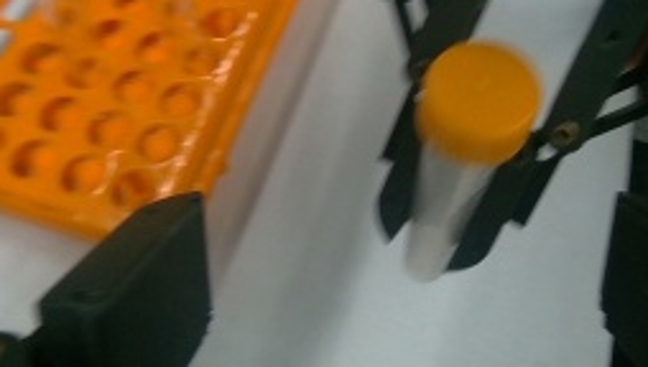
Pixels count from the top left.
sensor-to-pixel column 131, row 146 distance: 23.3 cm
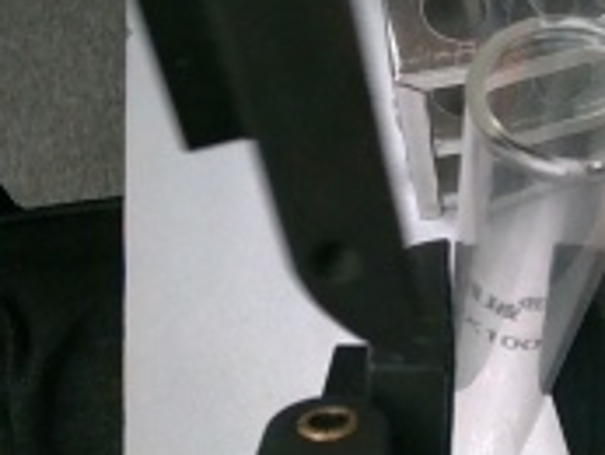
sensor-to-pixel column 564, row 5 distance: 15.8 cm
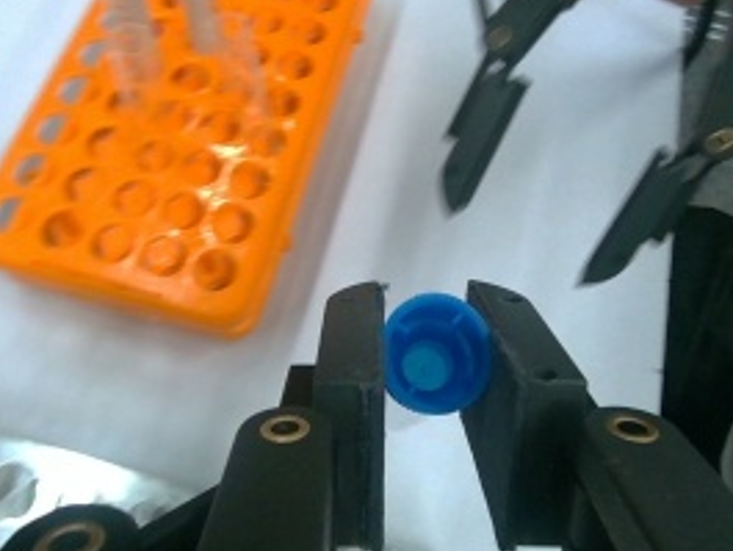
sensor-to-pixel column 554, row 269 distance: 31.7 cm
